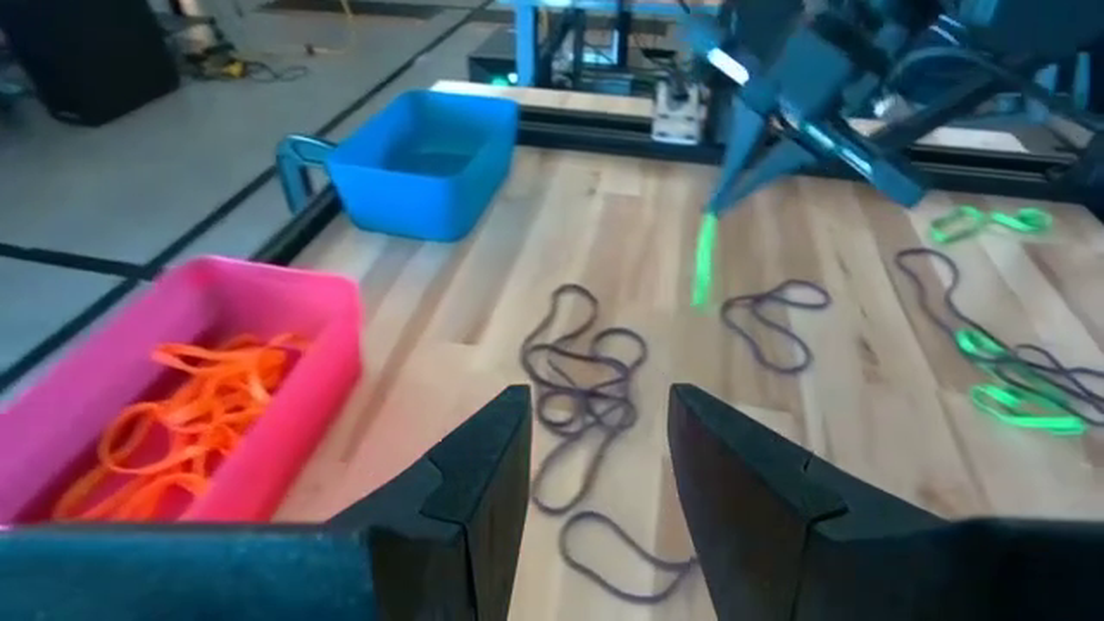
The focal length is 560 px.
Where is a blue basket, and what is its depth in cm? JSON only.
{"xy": [445, 181], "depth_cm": 44.7}
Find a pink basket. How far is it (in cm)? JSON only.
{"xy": [219, 299], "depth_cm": 37.6}
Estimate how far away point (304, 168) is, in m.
0.566
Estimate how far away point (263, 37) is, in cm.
391.1
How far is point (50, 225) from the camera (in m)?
2.072
